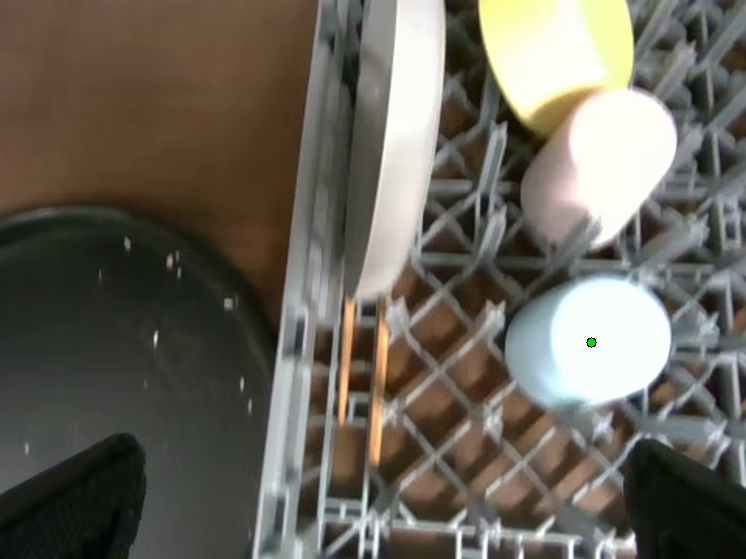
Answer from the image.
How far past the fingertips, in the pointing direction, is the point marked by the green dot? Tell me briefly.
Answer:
13.6cm forward.
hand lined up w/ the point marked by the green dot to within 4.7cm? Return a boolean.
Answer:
False
